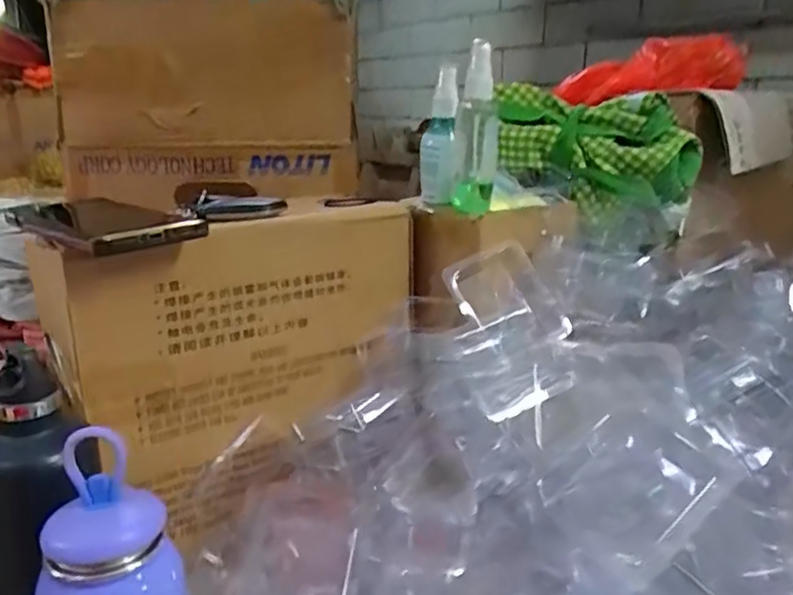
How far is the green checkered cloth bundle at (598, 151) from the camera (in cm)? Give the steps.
Edge pixels: (498, 143), (702, 159)
True span ≈ 19.6 cm
Apparent span = sqrt((702 - 498)^2 + (159 - 143)^2) = 205 px
Focal length ≈ 670 px
Depth = focal length * true span / apparent span = 670 * 19.6 / 205 = 64.1 cm
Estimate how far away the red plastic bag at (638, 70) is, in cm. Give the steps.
Edge pixels: (553, 88), (746, 65)
True span ≈ 21.7 cm
Apparent span = sqrt((746 - 553)^2 + (88 - 65)^2) = 194 px
Depth = focal length * true span / apparent span = 670 * 21.7 / 194 = 74.9 cm
